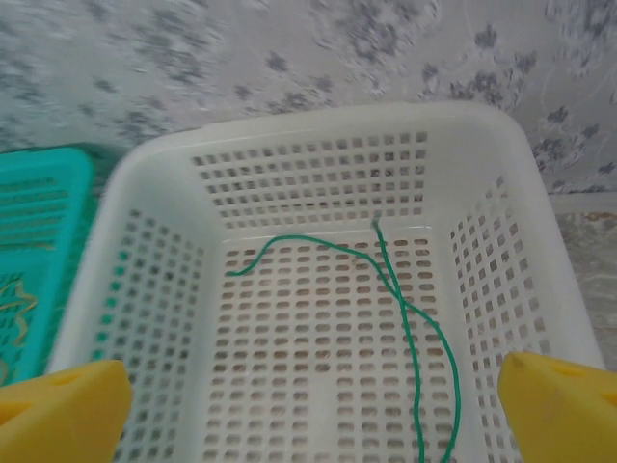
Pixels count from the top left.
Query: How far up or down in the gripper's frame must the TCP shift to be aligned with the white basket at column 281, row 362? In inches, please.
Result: Down 5.2 inches
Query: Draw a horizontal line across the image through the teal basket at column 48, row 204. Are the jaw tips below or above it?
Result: Below
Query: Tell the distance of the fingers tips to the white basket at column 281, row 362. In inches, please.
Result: 7.6 inches
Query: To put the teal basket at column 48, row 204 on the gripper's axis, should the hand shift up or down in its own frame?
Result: Down
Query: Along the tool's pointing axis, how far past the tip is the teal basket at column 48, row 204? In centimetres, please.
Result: 22.3 centimetres
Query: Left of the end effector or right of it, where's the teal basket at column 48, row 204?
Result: Left
